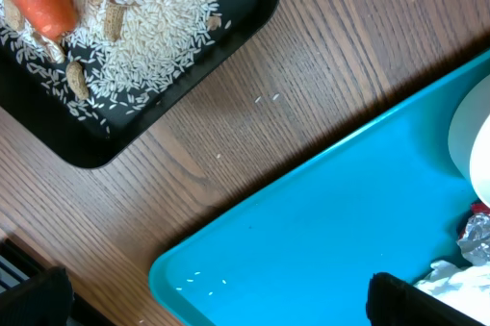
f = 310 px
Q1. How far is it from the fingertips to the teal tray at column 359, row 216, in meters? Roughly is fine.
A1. Roughly 0.23 meters.

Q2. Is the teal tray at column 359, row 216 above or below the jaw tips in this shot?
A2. In the shot, the teal tray at column 359, row 216 is above the jaw tips.

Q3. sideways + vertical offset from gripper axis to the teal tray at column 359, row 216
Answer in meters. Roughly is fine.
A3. Aligning the claw with the teal tray at column 359, row 216 in the end effector's frame takes 0.13 meters right and 0.09 meters down.

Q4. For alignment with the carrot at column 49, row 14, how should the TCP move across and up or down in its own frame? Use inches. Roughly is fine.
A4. To center the carrot at column 49, row 14 on the tool axis, the gripper moves 4 inches left and 3 inches up.

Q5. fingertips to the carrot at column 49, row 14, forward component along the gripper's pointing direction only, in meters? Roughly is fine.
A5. Looks like 0.14 meters.

